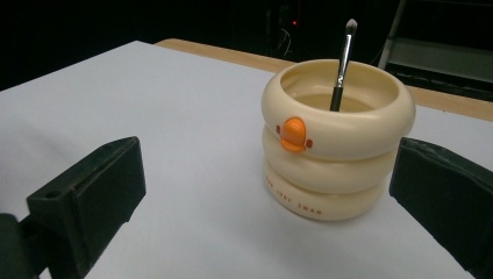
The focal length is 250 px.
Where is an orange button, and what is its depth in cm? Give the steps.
Location: (293, 130)
Opposite edges: (293, 117), (293, 151)
Size in the image = 151 - 117 = 34 px
Real size: about 2.0 cm
Distance from the camera = focal length * real size / size in the image = 250 * 2.0 / 34 = 14.7 cm
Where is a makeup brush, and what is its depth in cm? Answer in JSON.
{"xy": [351, 26], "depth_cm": 16.4}
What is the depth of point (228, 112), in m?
0.334
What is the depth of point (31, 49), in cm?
90.2
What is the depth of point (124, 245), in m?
0.194
